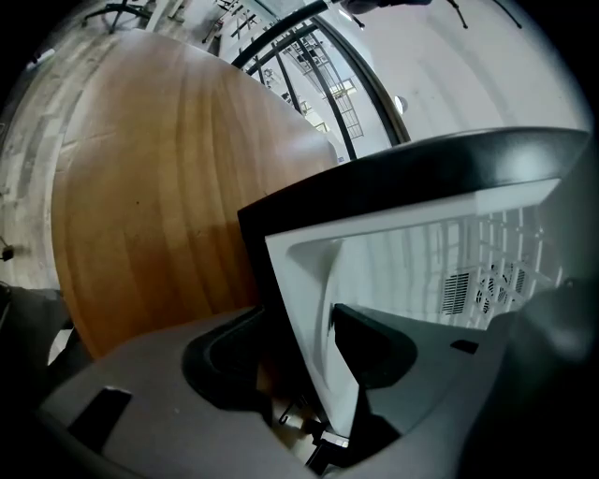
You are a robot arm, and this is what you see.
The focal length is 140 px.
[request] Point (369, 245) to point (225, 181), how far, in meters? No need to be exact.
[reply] About 0.22 m.
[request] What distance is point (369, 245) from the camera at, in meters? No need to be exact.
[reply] About 0.22 m.
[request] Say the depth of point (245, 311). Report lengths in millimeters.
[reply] About 74 mm.
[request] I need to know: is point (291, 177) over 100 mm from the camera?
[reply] Yes.
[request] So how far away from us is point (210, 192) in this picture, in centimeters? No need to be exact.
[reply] About 9 cm.
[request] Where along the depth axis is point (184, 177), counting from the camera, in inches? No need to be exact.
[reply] About 3 in.
